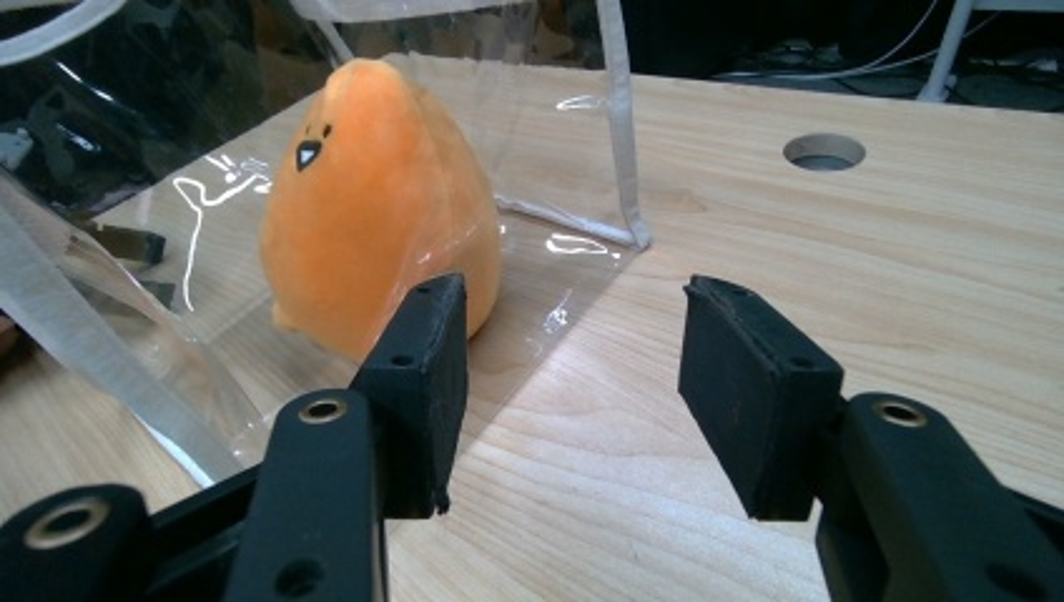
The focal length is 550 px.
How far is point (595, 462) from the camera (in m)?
0.23
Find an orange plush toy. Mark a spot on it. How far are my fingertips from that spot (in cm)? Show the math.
Where the fingertips would meet: at (574, 332), depth: about 11.2 cm
Orange plush toy: at (382, 219), depth: about 22.1 cm
Forward = object depth - fingertip depth = 22.1 - 11.2 = 10.9 cm
Right of the fingertips: about -6.9 cm
Down from the fingertips: about -3.9 cm
Total distance = sqrt(forward^2 + right^2 + down^2) = sqrt(10.9^2 + (-6.9)^2 + (-3.9)^2) = 13.5 cm
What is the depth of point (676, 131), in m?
0.42
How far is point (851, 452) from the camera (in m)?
0.07
